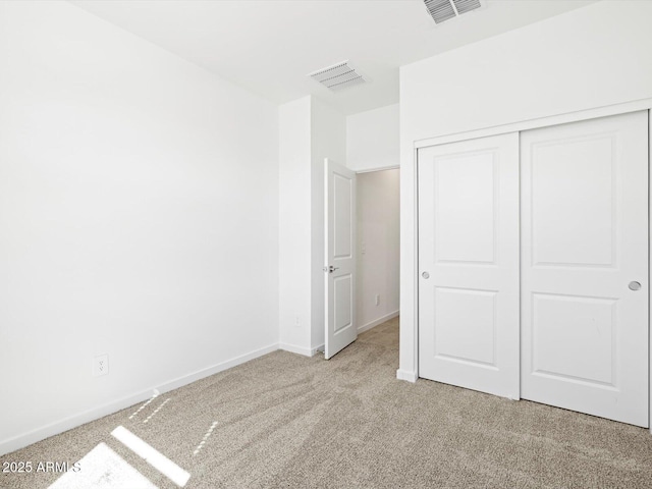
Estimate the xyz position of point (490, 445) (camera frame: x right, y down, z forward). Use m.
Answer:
(0.94, 1.15, 1.92)

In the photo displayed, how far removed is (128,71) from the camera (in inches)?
96.6

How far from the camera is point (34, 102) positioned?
2006mm

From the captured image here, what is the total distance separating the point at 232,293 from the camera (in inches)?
127

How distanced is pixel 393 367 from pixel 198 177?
2.49m

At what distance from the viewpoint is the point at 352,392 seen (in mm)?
2613

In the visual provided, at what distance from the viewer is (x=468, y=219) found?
2674mm

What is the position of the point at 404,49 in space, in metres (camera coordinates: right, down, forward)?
(0.63, -1.56, 2.68)

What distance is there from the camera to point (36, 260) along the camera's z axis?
2.00 meters

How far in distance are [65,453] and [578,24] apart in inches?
161

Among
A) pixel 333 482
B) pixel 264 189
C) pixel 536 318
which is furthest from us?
pixel 264 189

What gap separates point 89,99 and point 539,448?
353 cm

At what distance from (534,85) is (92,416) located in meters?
3.79

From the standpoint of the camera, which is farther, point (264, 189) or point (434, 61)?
point (264, 189)

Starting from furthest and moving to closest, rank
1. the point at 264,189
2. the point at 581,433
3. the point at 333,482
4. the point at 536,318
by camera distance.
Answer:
the point at 264,189 > the point at 536,318 > the point at 581,433 > the point at 333,482

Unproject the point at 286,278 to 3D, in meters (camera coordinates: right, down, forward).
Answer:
(-0.44, 0.38, 3.73)

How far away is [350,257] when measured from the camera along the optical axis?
3.92m

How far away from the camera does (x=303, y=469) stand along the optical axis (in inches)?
68.0

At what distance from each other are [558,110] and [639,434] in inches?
82.7

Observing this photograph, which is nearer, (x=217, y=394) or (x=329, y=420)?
(x=329, y=420)

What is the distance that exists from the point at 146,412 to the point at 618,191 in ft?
11.5

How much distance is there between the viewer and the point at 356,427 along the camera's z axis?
212 centimetres

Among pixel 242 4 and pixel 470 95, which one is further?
pixel 470 95
